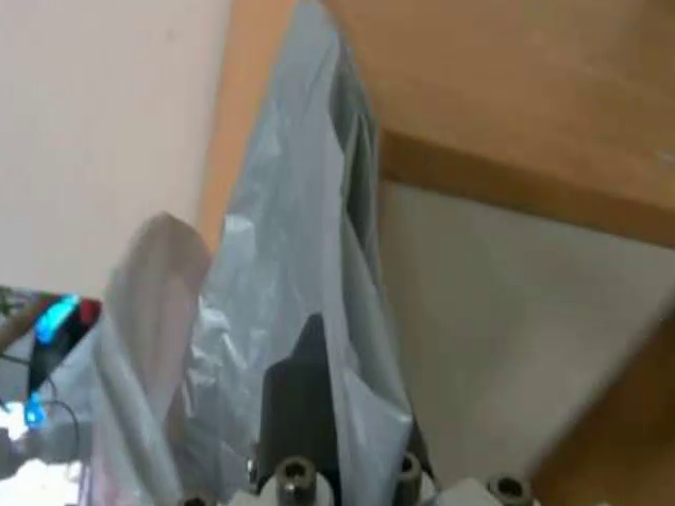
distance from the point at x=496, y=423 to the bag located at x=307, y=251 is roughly 0.192 metres
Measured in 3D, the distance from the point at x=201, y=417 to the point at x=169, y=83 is 0.404 metres.
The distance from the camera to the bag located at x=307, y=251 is 0.133 metres.
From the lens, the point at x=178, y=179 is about 0.557 metres away.
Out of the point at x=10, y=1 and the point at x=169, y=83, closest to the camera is the point at x=10, y=1.
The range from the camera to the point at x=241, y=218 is 0.156 metres.
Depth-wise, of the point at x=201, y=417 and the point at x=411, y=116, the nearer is the point at x=201, y=417.
